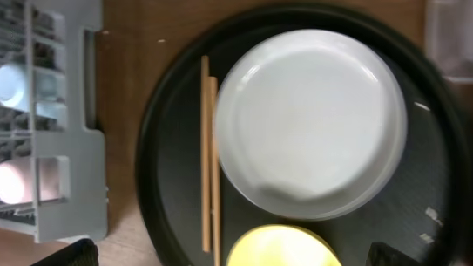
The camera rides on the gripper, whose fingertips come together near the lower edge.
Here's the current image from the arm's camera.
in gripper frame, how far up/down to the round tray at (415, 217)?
0.091 m down

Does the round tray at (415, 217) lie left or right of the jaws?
right

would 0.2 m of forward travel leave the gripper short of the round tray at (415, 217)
no

